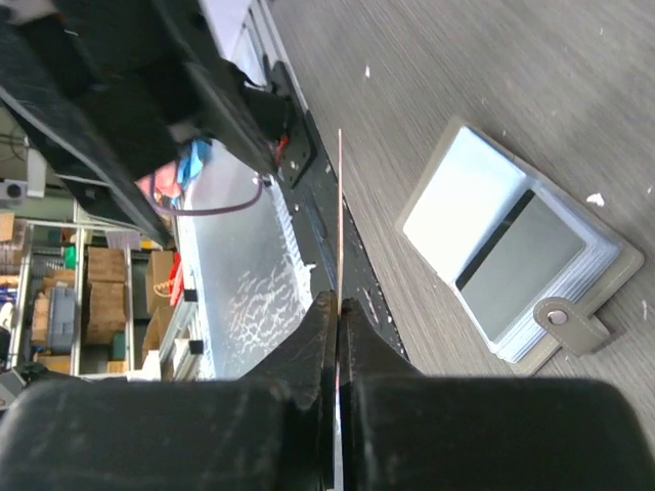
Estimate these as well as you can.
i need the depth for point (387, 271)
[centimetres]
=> 39.7 cm
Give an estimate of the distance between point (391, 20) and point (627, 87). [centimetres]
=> 25.1 cm
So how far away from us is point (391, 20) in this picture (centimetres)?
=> 42.0 cm
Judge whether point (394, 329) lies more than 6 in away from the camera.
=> yep
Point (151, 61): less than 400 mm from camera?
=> yep
